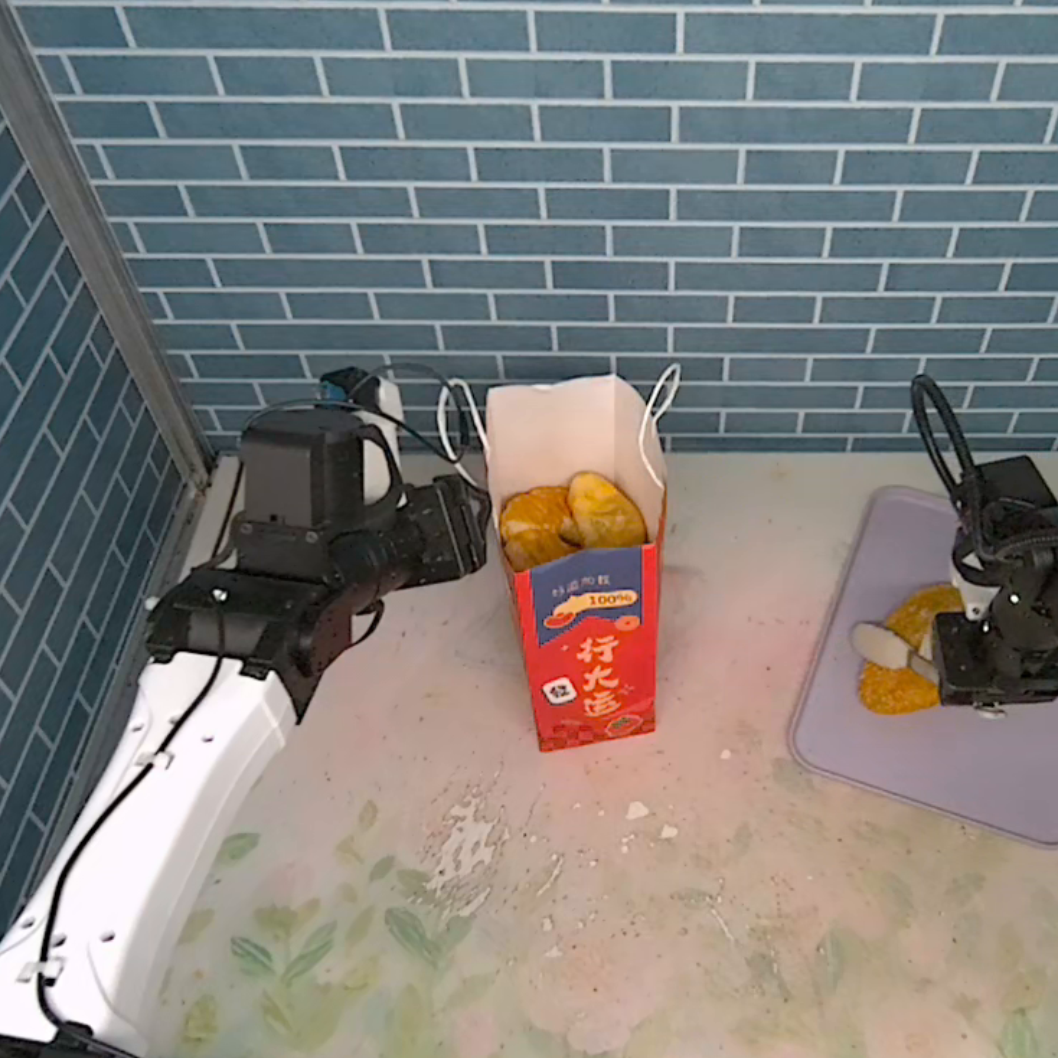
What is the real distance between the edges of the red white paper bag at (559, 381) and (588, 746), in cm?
33.1
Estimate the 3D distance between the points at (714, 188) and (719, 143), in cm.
5.0
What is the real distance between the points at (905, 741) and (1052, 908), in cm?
18.8
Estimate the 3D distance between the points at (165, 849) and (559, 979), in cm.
48.1
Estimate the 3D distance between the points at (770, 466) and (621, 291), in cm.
27.4
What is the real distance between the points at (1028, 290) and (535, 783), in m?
0.710
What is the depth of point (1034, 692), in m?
0.814
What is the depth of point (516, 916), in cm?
90.0
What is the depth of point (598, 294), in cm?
111.0
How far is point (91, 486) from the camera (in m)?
1.063
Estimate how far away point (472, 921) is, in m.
0.894
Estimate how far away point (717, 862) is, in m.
0.928
